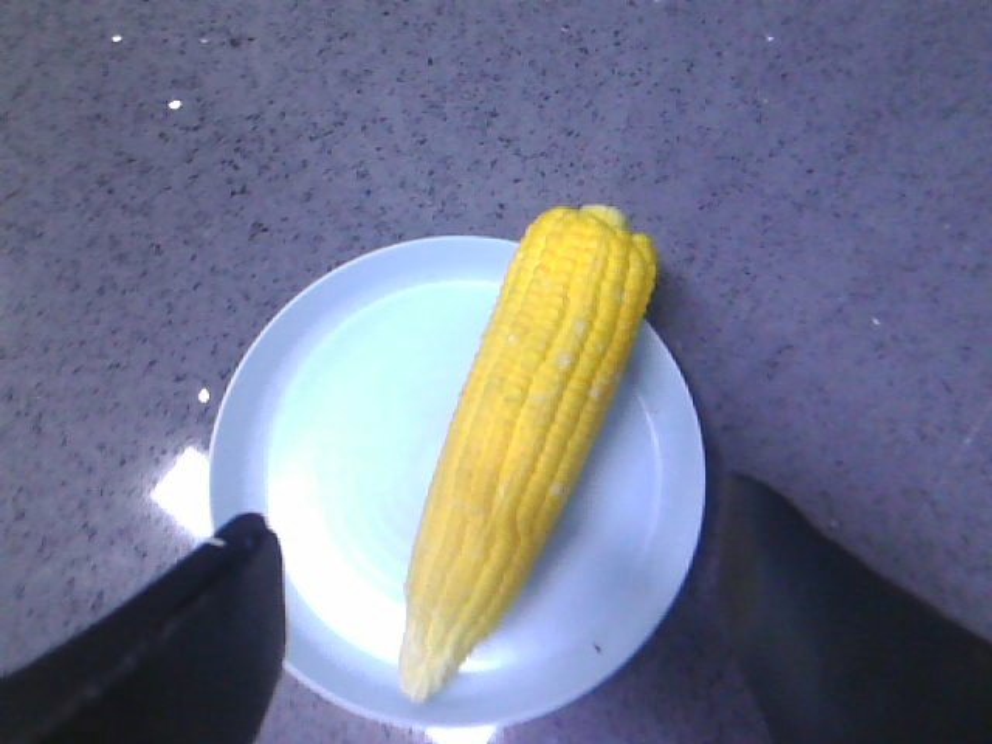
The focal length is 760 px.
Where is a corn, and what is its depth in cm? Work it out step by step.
Location: (560, 337)
Opposite edges: (420, 700), (608, 208)
Apparent size = √((608 − 420)² + (700 − 208)²) = 527 px
Physical size ≈ 18.3 cm
Distance from the camera = focal length × physical size ÷ apparent size = 760 × 18.3 ÷ 527 = 26.4 cm
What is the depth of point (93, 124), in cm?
34.8
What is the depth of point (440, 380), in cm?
30.9
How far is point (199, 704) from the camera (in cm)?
8.8
